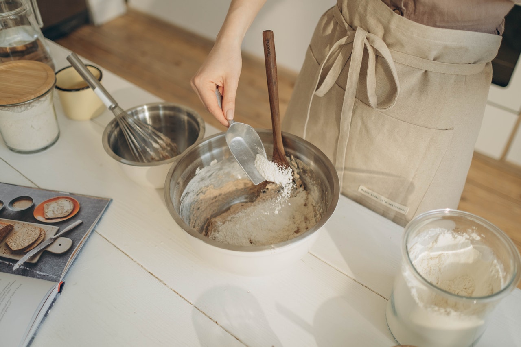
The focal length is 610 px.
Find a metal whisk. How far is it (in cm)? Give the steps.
Location: (129, 124)
Edges: (68, 55), (165, 159)
Apparent span = sqrt((165 - 68)^2 + (159 - 55)^2) = 142 px
True span: about 24.4 cm
Depth = focal length * true span / apparent span = 610 * 24.4 / 142 = 104.8 cm
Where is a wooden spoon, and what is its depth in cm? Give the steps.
Location: (273, 99)
Edges: (267, 30), (281, 166)
Apparent span = sqrt((281 - 267)^2 + (166 - 30)^2) = 137 px
True span: about 20.4 cm
Depth = focal length * true span / apparent span = 610 * 20.4 / 137 = 90.8 cm
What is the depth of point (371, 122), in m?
1.010
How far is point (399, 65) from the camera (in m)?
0.948
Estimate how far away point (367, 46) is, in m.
0.945
